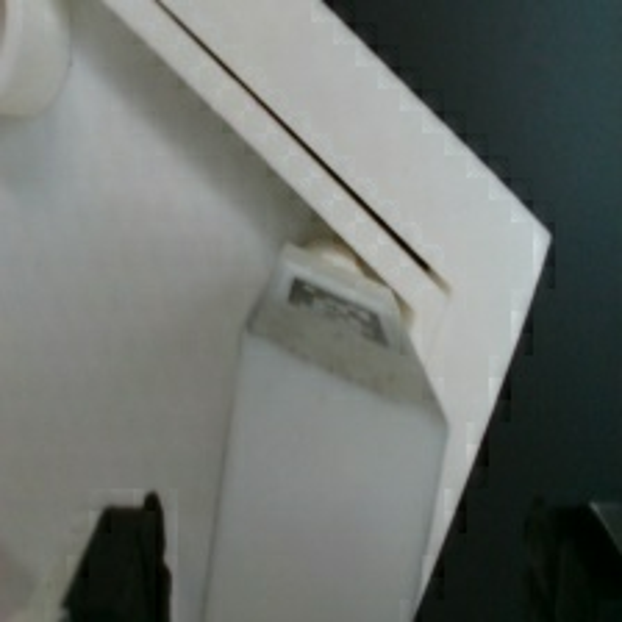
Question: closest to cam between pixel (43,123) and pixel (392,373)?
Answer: pixel (392,373)

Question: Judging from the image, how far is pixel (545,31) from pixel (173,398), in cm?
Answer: 14.5

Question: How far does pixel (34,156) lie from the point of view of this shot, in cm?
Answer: 15.0

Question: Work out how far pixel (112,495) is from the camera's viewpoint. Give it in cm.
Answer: 16.3

